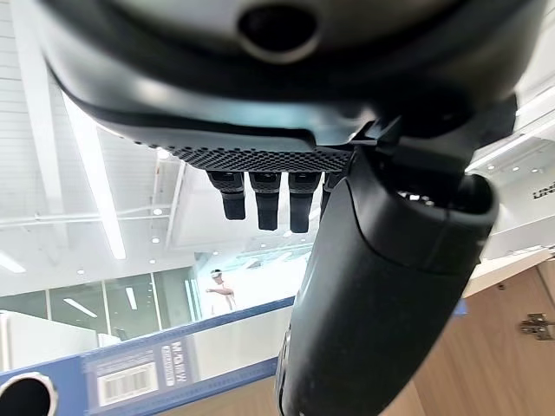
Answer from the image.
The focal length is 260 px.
[request] Give me the range from the camera to the point at (213,352). Answer in cm.
[reply] about 16.9 cm
[request] am i right that the point at (348,341) is further from camera than the point at (535,306)
Yes or no?
[reply] no
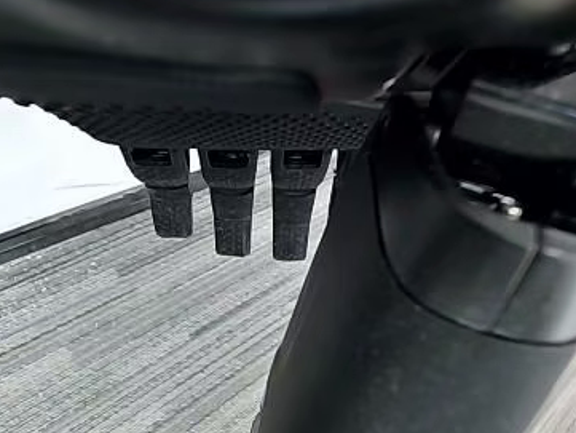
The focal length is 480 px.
[request] Give me the range from the camera to the point at (211,371). Answer in cm.
[reply] about 67.2 cm
[request] am i right that the point at (283,214) is further from camera than the point at (139,371)
Yes or no?
[reply] no
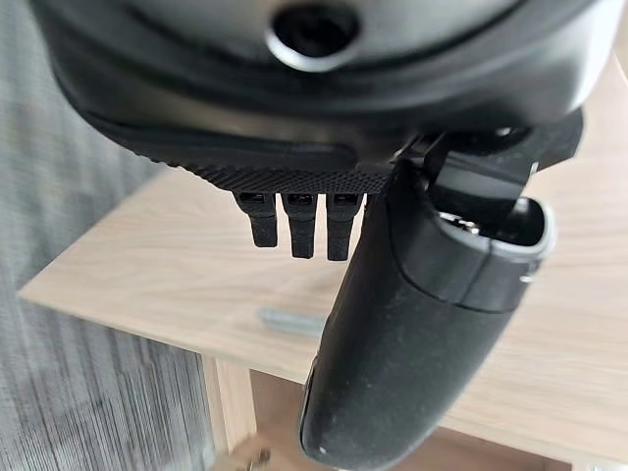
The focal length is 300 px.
[request] Give me the range from the camera to the point at (36,122). Answer in cm.
[reply] about 56.2 cm
[request] am i right that the point at (127,363) is further from camera than the point at (19,111)
Yes or no?
[reply] yes
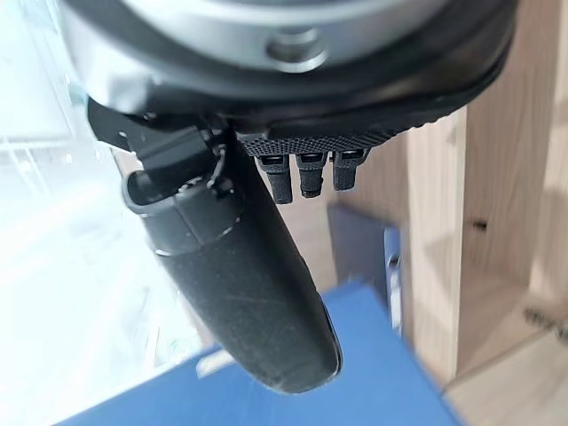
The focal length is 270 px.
[request] Give me the range from the camera to the point at (165,41). Answer in cm.
[reply] about 4.2 cm
